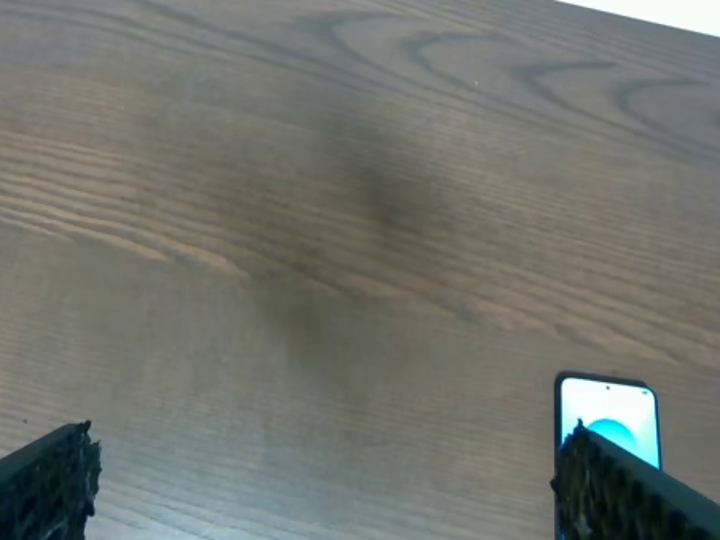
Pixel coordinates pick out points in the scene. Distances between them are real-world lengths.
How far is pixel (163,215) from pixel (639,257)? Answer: 38.9 cm
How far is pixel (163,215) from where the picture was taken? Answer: 39.4 cm
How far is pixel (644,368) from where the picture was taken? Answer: 40.9 cm
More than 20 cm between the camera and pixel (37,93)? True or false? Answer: true
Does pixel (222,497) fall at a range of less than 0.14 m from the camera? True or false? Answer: false
